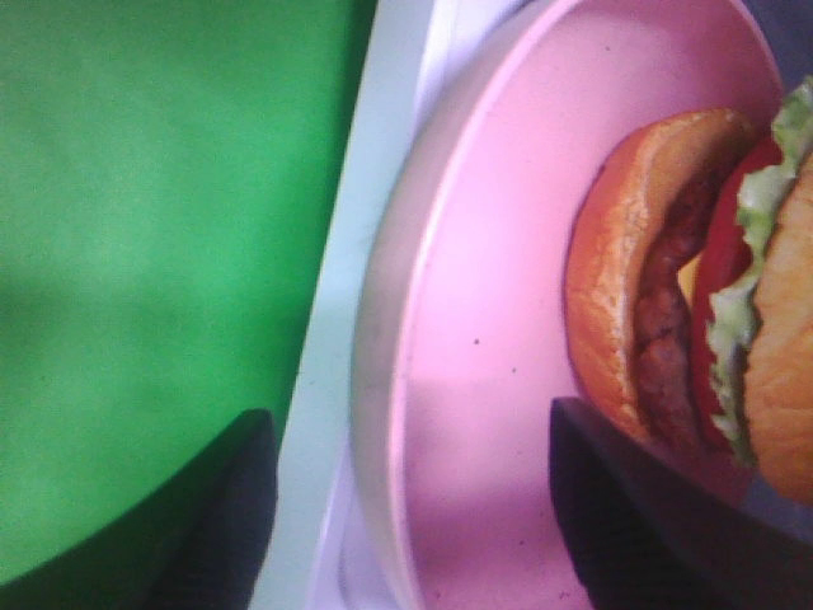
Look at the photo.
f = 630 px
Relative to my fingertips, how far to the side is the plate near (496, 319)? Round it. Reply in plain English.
To line the gripper up with the plate near (496, 319), it needs to move 3 centimetres right.

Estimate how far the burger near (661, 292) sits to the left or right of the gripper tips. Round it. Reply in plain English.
I need to move sideways to line up with the burger near (661, 292), and the move is 7 centimetres right.

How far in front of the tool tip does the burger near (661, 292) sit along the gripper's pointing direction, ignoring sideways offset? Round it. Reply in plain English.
The fingertips would draw level with the burger near (661, 292) after a forward move of 7 centimetres.

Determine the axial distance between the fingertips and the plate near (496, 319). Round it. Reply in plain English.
Depth-wise, along the approach, the plate near (496, 319) lies in front of the fingers by 7 centimetres.

